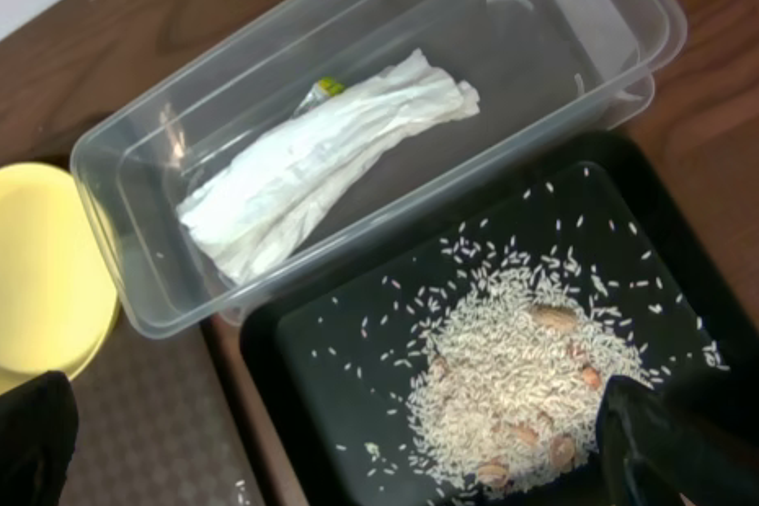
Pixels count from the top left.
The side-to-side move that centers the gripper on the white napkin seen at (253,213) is 0.052 metres to the left.
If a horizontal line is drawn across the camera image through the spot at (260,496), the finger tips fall above it.
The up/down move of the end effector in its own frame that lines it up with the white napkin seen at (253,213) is 0.065 metres down.
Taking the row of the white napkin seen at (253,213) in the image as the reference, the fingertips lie below it.
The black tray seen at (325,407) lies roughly 0.285 metres from the fingertips.
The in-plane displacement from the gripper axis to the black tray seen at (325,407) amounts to 0.004 metres to the left and 0.193 metres down.
